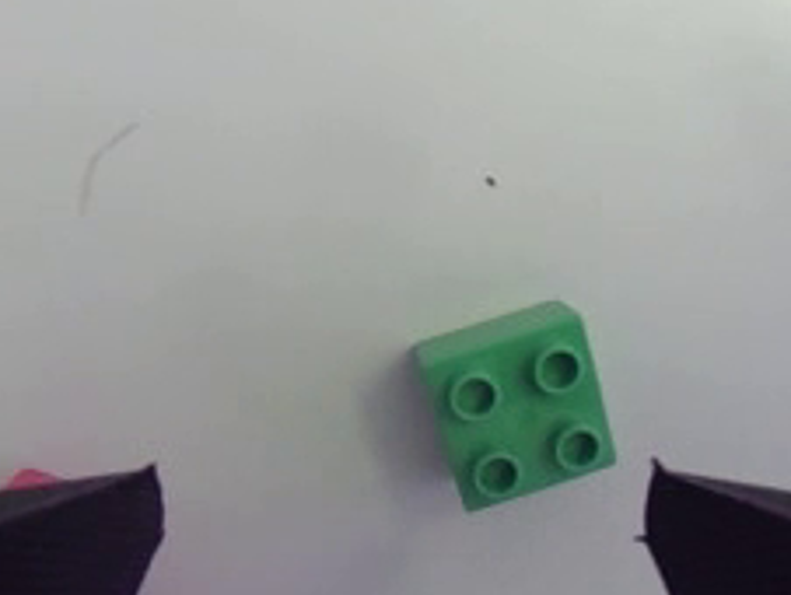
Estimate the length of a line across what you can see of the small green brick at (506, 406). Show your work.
Physical size: about 3.2 cm
Edges: (438, 430), (598, 376)
Size in the image = sqrt((598 - 438)^2 + (430 - 376)^2) = 169 px
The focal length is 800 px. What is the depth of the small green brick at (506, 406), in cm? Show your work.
Depth = focal length * physical size / size in the image = 800 * 3.2 / 169 = 15.1 cm
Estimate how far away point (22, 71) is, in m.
0.152
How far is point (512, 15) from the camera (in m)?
0.155
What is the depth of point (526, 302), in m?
0.162
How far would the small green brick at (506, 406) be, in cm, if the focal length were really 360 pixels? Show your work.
Depth = focal length * physical size / size in the image = 360 * 3.2 / 169 = 6.8 cm
